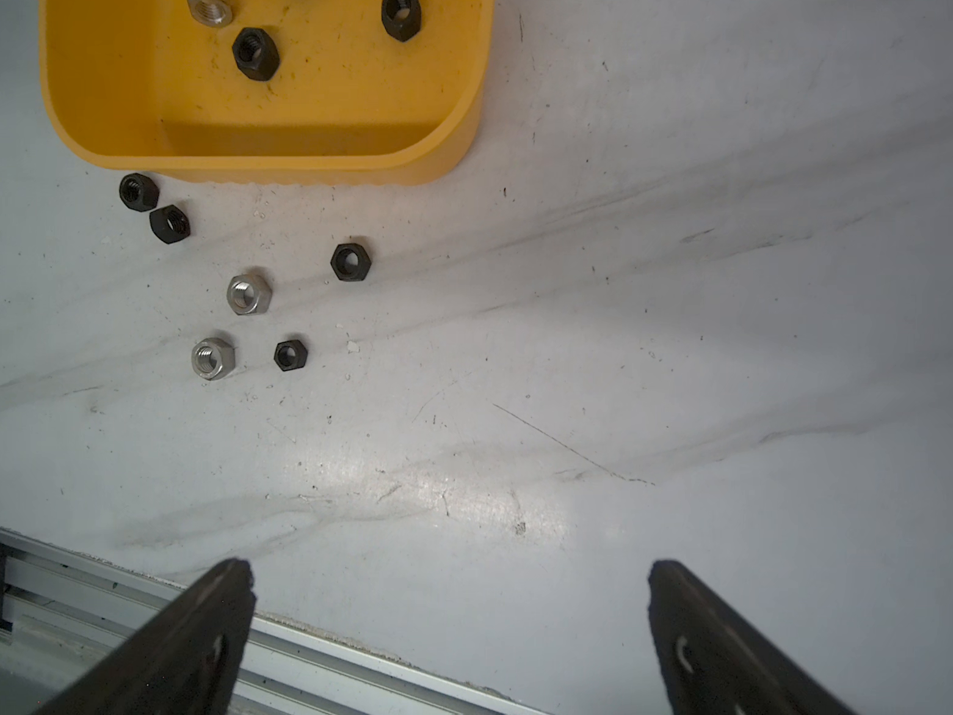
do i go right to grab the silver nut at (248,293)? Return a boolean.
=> false
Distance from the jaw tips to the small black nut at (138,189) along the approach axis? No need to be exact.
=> About 9 in along the axis.
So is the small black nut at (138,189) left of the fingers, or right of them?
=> Left, I think.
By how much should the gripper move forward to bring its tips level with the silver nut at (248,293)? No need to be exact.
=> 8 in.
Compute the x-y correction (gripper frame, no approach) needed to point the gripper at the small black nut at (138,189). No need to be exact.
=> Move the gripper 9 in to the left and 2 in up.
